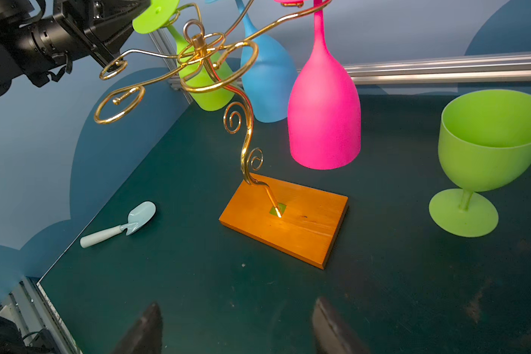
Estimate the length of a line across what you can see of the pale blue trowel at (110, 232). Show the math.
Actual size: about 20.4 cm
Endpoints: (85, 247), (155, 207)
Size in pixels = sqrt((155 - 85)^2 + (247 - 207)^2) = 81 px
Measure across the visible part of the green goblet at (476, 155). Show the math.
Actual size: about 18.2 cm
Endpoints: (437, 223), (515, 91)
Size in pixels = sqrt((515 - 437)^2 + (223 - 91)^2) = 153 px
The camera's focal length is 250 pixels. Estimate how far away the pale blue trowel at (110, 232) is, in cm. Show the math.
Distance = focal length * actual size / size in pixels = 250 * 20.4 / 81 = 63.0 cm
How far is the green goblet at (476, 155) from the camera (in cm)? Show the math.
Distance = focal length * actual size / size in pixels = 250 * 18.2 / 153 = 29.7 cm
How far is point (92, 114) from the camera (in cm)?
74.9
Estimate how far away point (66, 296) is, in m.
0.578
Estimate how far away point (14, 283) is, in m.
0.677
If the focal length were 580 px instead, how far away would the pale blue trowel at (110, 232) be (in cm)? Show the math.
Distance = focal length * actual size / size in pixels = 580 * 20.4 / 81 = 146.1 cm
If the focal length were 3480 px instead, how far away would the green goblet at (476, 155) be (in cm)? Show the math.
Distance = focal length * actual size / size in pixels = 3480 * 18.2 / 153 = 414.0 cm
